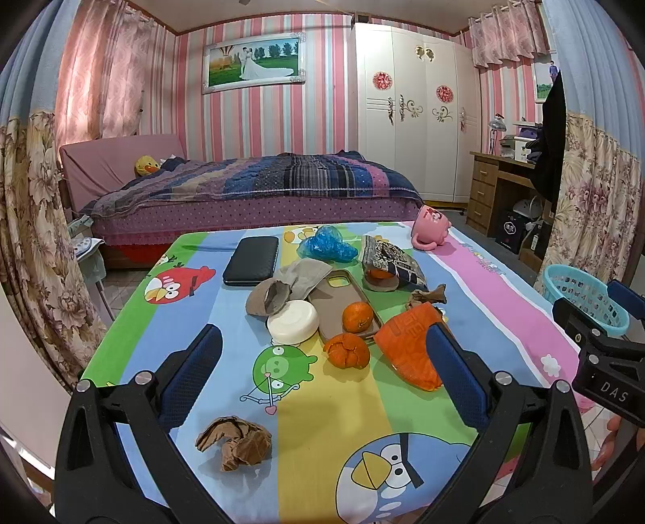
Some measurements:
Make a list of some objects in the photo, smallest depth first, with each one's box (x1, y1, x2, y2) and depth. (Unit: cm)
1. crumpled brown paper: [195, 416, 271, 472], 13.0 cm
2. orange cloth pouch: [374, 303, 442, 391], 22.4 cm
3. white round container: [267, 300, 319, 345], 27.3 cm
4. crumpled brown paper: [406, 284, 447, 310], 29.7 cm
5. brown phone case: [308, 270, 383, 342], 33.6 cm
6. blue plastic bag: [297, 226, 358, 263], 41.5 cm
7. black leather wallet: [223, 237, 279, 286], 41.7 cm
8. pink mug: [412, 205, 452, 251], 47.9 cm
9. yellow plush toy: [135, 156, 160, 176], 180.2 cm

